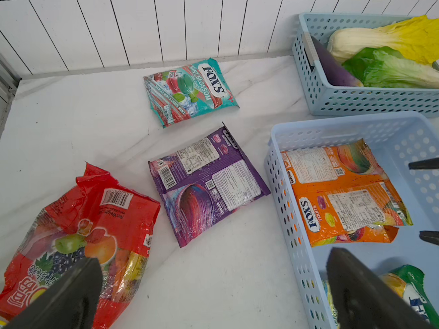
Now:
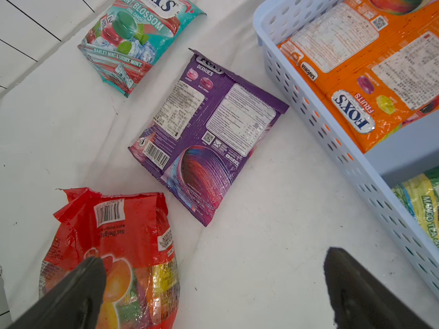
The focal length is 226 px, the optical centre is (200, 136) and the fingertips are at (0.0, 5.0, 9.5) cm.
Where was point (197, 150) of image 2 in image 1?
[199, 188]
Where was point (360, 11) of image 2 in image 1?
[331, 159]
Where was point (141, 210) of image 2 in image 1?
[143, 208]
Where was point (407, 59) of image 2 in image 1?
[350, 199]
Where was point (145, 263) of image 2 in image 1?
[129, 248]
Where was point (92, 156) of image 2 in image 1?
[113, 154]
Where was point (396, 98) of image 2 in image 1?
[337, 219]
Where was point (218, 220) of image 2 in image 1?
[190, 248]
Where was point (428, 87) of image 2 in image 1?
[358, 220]
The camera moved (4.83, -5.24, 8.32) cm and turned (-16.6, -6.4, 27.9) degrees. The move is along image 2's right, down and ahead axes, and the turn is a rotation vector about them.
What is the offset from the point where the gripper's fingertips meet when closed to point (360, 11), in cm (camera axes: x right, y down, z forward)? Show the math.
In image 1: (331, 159)
Lens distortion: small
Without the rotation = (331, 159) rotated by (16.6, 6.4, -27.9) degrees = (353, 14)
Shift in x = 353 − 360 = -7 px, too small to triangulate
Depth by eye ≈ 22.2 cm
Right of the camera ≈ 15.6 cm
Down from the camera ≈ -11.6 cm
Offset = (right, down, depth) − fingertips = (15.6, -11.6, 22.2) − (0.0, 5.0, 9.5) = (15.6, -16.6, 12.7) cm
If I closed now, would that point be between the fingertips? no
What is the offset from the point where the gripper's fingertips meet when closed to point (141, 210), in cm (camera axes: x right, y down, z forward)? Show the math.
In image 1: (143, 208)
Lens distortion: small
Without the rotation = (143, 208) rotated by (16.6, 6.4, -27.9) degrees = (193, 153)
Shift in y = 153 − 210 = -57 px
Pixels from centre = 153 − 136 = 17 px
Depth = (focal length × move down − pixels from centre × move ahead) / shift = (226 × (-5.24) − 17 × 8.32) / (-57) = (-1184.24 − 141.44) / (-57) = -1325.68 / (-57) = 23.3 cm
Right of the camera ≈ -6.1 cm
Down from the camera ≈ 7.1 cm
Offset = (right, down, depth) − fingertips = (-6.1, 7.1, 23.3) − (0.0, 5.0, 9.5) = (-6.1, 2.1, 13.8) cm
If I closed now, would that point be between the fingertips? no
